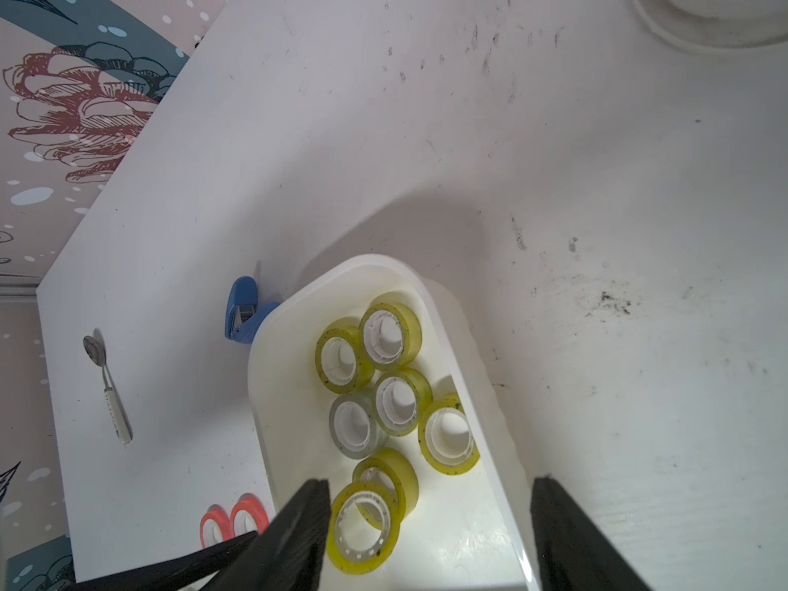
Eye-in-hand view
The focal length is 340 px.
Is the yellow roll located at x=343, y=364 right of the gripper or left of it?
Left.
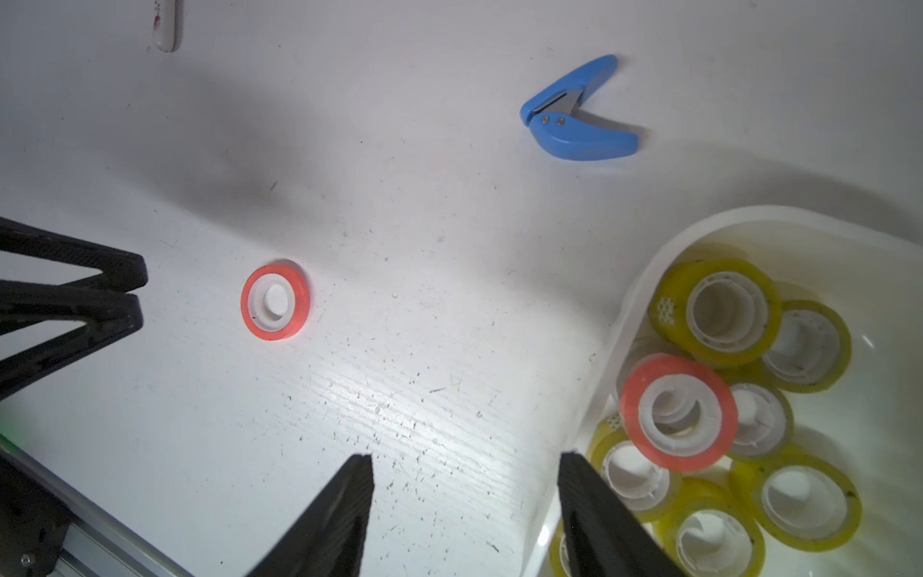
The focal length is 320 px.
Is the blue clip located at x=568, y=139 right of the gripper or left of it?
Right.
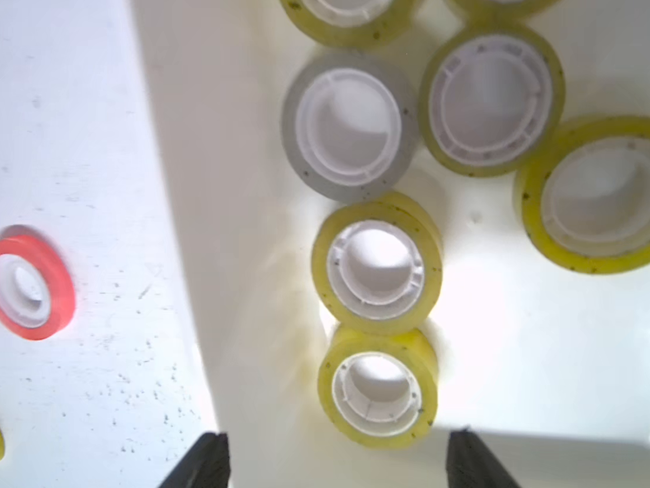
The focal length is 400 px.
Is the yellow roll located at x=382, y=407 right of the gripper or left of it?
Right.
